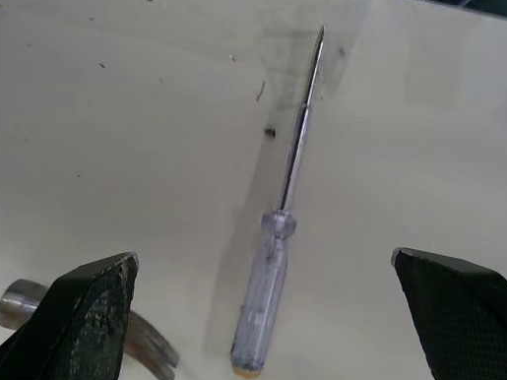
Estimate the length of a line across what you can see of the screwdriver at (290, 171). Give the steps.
True size: about 13.5 cm
Opposite edges: (243, 376), (324, 28)
Size in pixels = sqrt((324 - 243)^2 + (376 - 28)^2) = 357 px
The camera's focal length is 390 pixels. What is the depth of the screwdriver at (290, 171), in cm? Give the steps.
Depth = focal length * true size / size in pixels = 390 * 13.5 / 357 = 14.7 cm
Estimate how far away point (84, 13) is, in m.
0.12
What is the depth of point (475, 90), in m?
0.13
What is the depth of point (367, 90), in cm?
12.9
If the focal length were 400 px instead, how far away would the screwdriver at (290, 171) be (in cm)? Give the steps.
Depth = focal length * true size / size in pixels = 400 * 13.5 / 357 = 15.1 cm
